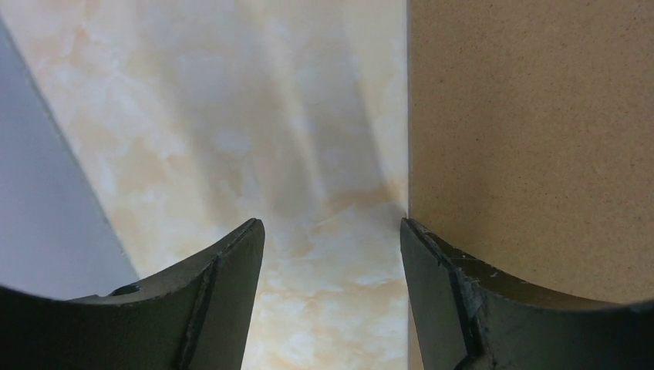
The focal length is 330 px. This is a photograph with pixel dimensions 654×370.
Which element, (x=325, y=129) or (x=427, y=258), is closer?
(x=427, y=258)

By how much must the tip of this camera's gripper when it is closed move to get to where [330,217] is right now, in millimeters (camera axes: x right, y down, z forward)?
(-1, -4, 8)

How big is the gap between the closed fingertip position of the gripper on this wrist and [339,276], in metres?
0.033

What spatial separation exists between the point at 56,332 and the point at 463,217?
0.136 metres

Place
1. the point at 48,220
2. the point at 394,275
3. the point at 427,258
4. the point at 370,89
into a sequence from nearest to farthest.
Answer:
1. the point at 427,258
2. the point at 370,89
3. the point at 394,275
4. the point at 48,220

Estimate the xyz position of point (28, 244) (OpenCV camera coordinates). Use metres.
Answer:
(-0.169, 0.033, 0.183)

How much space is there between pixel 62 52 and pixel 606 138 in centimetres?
22.8

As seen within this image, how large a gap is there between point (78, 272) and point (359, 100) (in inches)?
7.74

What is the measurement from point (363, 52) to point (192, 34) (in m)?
0.073

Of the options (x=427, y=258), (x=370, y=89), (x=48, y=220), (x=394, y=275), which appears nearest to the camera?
(x=427, y=258)

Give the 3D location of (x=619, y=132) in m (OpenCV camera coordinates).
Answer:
(0.097, -0.018, 0.111)

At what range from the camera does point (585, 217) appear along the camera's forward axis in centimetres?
12.1

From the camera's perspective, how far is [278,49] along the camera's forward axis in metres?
0.135

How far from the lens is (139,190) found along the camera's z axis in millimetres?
173

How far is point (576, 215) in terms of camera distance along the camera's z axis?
12.2cm

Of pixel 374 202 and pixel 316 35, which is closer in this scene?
pixel 316 35

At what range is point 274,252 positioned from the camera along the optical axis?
0.170m

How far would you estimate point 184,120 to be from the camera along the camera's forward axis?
15.4cm

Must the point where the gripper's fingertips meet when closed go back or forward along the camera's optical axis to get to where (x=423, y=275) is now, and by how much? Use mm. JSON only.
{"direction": "back", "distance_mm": 34}

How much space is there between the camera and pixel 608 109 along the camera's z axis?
0.110 metres

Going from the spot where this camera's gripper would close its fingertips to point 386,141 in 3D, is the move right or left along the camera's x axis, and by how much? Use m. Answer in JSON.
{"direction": "right", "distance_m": 0.023}

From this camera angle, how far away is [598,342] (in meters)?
0.045

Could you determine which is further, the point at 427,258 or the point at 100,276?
the point at 100,276

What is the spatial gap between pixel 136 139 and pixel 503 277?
0.167m

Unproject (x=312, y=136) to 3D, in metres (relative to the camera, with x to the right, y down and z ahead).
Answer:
(-0.009, -0.021, 0.145)

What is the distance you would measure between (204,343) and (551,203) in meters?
0.125

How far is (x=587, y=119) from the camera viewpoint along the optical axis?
0.362ft
